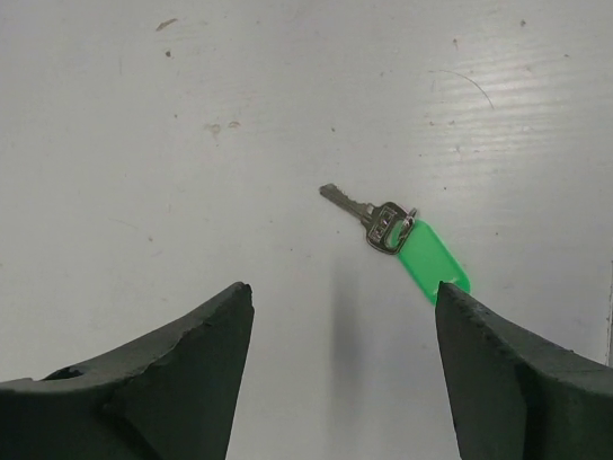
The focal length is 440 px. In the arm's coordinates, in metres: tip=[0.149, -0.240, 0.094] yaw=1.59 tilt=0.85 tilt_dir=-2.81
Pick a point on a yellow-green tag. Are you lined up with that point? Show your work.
Yellow-green tag: pixel (424, 256)
Spot straight below the gripper: (398, 263)
Gap right in the picture ~ 0.013 m
Gap up in the picture ~ 0.005 m
Picture right, in the arm's axes = (cos(yaw), sin(yaw)) = (cos(1.59), sin(1.59)) = (-0.019, 1.000)
Picture up, in the arm's axes = (-sin(yaw), cos(yaw)) = (-1.000, -0.019)
Move = gap right * picture right + gap up * picture up = 0.013 * (-0.019, 1.000) + 0.005 * (-1.000, -0.019) = (-0.005, 0.013) m
Goal = tip + move = (0.149, -0.240) + (-0.005, 0.013) = (0.144, -0.227) m
Distance to move = sqrt((-0.005)**2 + 0.013**2) = 0.014 m
Lined up (within 0.02 m)? 0.014 < 0.02, so yes
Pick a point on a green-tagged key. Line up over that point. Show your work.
Green-tagged key: pixel (393, 231)
Spot straight below the gripper: (398, 263)
Gap right in the picture ~ -0.003 m
Gap up in the picture ~ 0.016 m
Picture right, in the arm's axes = (cos(yaw), sin(yaw)) = (cos(1.59), sin(1.59)) = (-0.019, 1.000)
Picture up, in the arm's axes = (-sin(yaw), cos(yaw)) = (-1.000, -0.019)
Move = gap right * picture right + gap up * picture up = -0.003 * (-0.019, 1.000) + 0.016 * (-1.000, -0.019) = (-0.016, -0.003) m
Goal = tip + move = (0.149, -0.240) + (-0.016, -0.003) = (0.133, -0.243) m
Distance to move = sqrt((-0.016)**2 + (-0.003)**2) = 0.016 m
Lined up before the move (within 0.02 m)? 0.016 < 0.02, so yes
